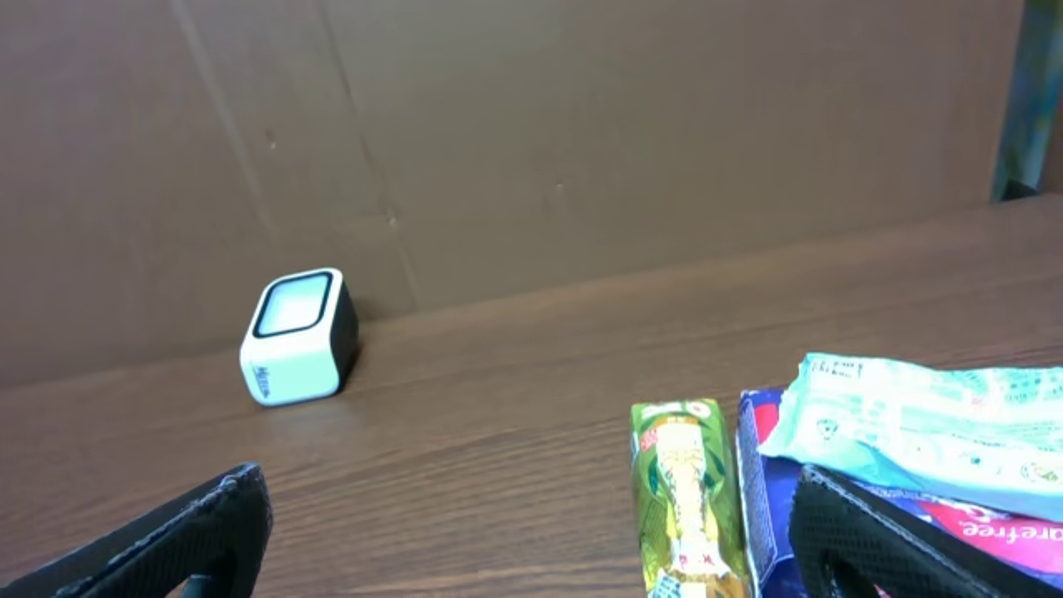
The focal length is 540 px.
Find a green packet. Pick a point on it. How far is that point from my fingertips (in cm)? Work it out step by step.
Where the fingertips would meet: pixel (525, 494), depth: about 9.5 cm
Green packet: pixel (690, 497), depth: about 26.4 cm
Forward = object depth - fingertip depth = 26.4 - 9.5 = 16.9 cm
Right of the fingertips: about 8.1 cm
Down from the fingertips: about 6.4 cm
Distance = sqrt(forward^2 + right^2 + down^2) = sqrt(16.9^2 + 8.1^2 + 6.4^2) = 19.8 cm
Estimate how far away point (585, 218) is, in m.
0.614
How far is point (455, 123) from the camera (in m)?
0.575
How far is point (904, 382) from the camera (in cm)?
25.9
